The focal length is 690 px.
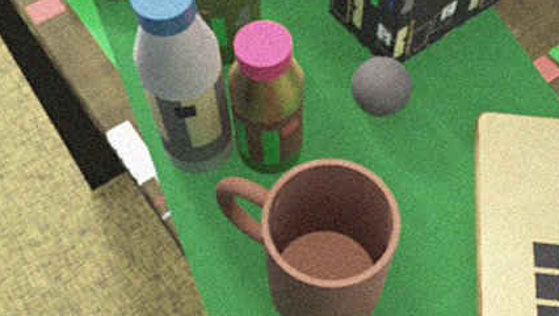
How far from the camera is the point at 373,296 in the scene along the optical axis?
36.2cm

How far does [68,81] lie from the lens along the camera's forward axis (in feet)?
1.613

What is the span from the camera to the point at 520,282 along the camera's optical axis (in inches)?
15.60

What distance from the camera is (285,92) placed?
1.239 feet

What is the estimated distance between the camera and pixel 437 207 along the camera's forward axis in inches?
17.06

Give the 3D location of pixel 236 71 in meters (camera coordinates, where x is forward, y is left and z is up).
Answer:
(0.377, 0.023, 0.047)

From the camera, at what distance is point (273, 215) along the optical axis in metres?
0.355

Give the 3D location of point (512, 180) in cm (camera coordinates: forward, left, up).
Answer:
(42.8, -14.6, -1.4)

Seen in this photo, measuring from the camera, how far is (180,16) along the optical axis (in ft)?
1.083

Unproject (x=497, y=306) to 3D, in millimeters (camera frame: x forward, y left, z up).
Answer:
(390, -124, -84)

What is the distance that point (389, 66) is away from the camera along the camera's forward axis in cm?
43.8

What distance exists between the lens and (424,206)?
434mm
